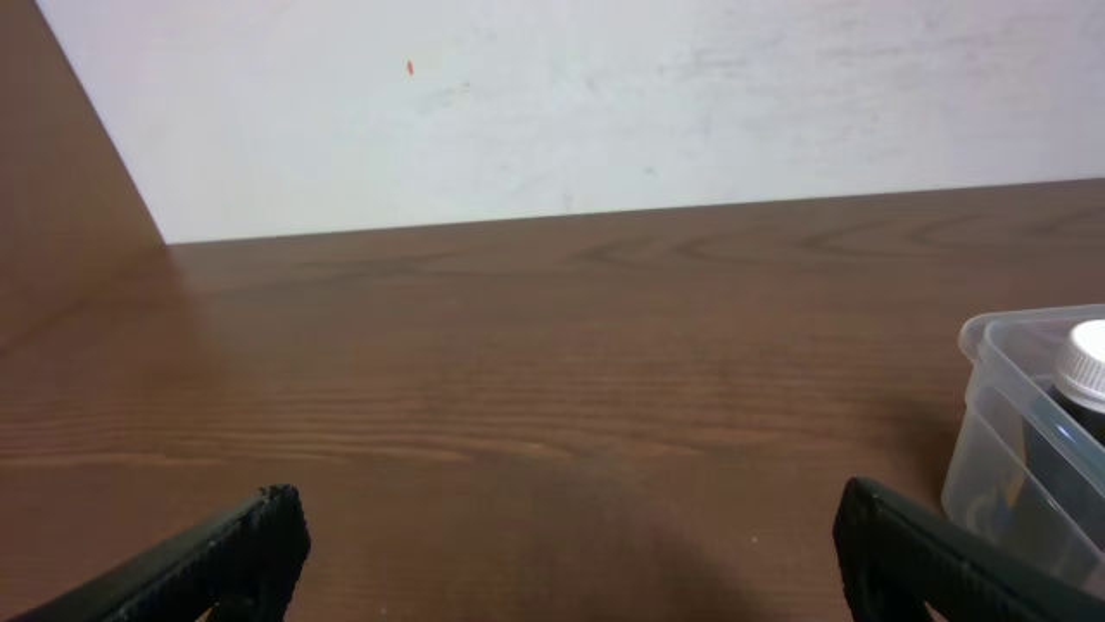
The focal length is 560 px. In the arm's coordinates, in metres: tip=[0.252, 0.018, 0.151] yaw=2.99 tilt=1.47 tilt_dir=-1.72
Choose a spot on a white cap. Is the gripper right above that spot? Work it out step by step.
White cap: at (1079, 363)
Going straight down, the gripper lands: below the image
Gap right in the image ≈ 0.181 m
Gap up in the image ≈ 0.093 m
Image right, in the arm's axes = (cos(yaw), sin(yaw)) = (cos(2.99), sin(2.99)) = (-0.989, 0.151)
Image up, in the arm's axes = (-sin(yaw), cos(yaw)) = (-0.151, -0.989)
Move = gap right × image right + gap up × image up = 0.181 × (-0.989, 0.151) + 0.093 × (-0.151, -0.989) = (-0.193, -0.065) m
Goal = tip + move = (0.252, 0.018) + (-0.193, -0.065) = (0.059, -0.047) m
Distance to move = √((-0.193)² + (-0.065)²) = 0.204 m
Lined up (within 0.02 m)? 0.204 ≥ 0.02, so no
